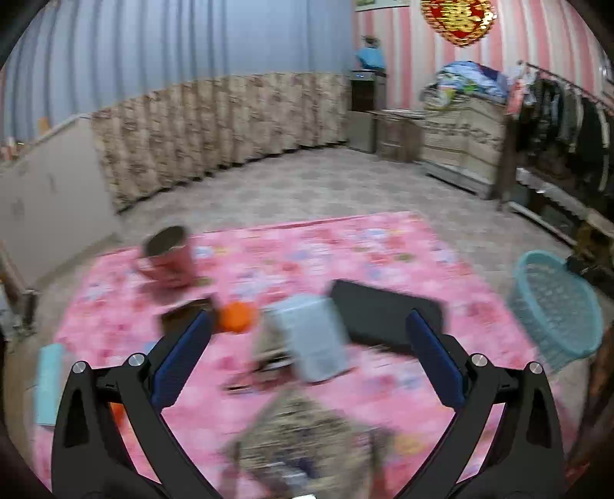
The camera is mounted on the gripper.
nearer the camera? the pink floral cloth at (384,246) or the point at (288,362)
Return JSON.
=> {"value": "point at (288,362)"}
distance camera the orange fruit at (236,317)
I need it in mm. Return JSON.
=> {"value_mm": 256}
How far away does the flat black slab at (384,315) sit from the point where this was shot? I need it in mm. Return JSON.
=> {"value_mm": 248}
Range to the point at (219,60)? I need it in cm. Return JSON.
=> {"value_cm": 157.5}
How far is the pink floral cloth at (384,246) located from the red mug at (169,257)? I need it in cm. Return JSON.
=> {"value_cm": 31.7}
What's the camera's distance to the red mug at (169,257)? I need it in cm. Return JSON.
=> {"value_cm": 26.6}
